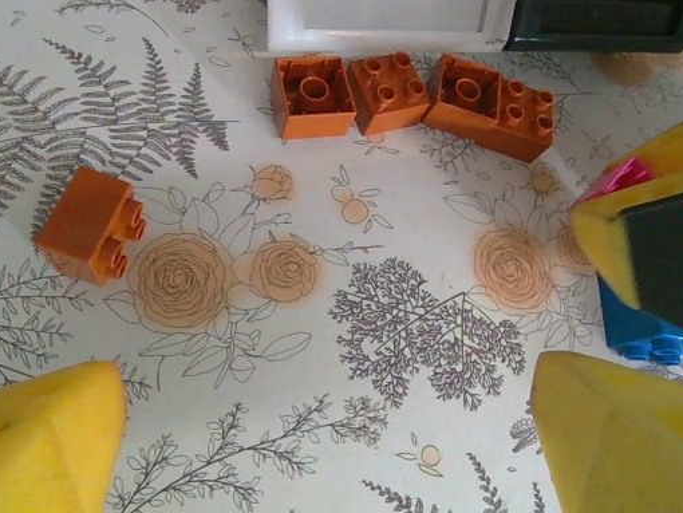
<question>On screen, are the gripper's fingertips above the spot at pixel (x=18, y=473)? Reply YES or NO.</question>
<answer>YES.</answer>
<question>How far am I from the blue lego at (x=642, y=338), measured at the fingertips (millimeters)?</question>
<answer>Approximately 186 millimeters.</answer>
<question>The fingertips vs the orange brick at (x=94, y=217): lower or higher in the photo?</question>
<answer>Lower.</answer>
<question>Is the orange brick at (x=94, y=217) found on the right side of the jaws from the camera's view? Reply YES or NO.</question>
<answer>NO</answer>
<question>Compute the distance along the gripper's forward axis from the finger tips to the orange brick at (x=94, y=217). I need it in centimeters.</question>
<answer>8 centimeters.</answer>
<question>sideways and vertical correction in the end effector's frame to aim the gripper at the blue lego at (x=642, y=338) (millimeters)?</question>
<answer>135 millimeters to the right and 79 millimeters down.</answer>
